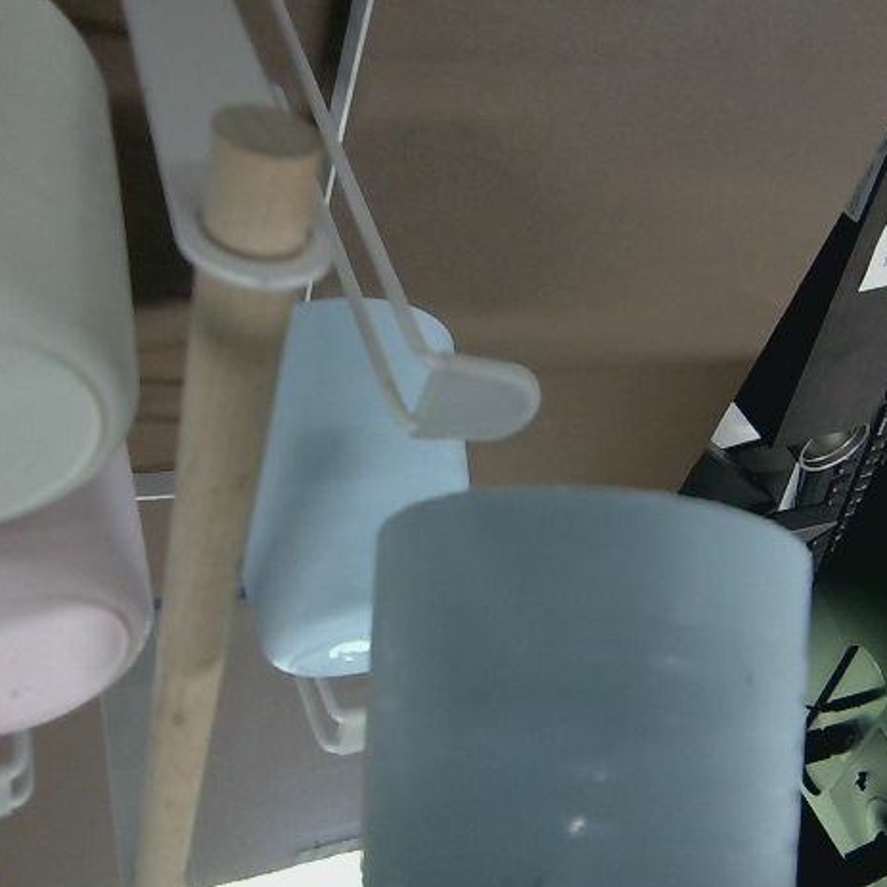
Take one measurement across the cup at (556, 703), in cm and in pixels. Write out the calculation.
True size ~ 5.3 cm
Endpoints: (370, 694), (802, 715)
Size in the image = sqrt((802 - 370)**2 + (715 - 694)**2) = 433 px
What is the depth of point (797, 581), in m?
0.111
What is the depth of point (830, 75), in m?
0.345
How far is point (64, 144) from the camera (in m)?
0.150
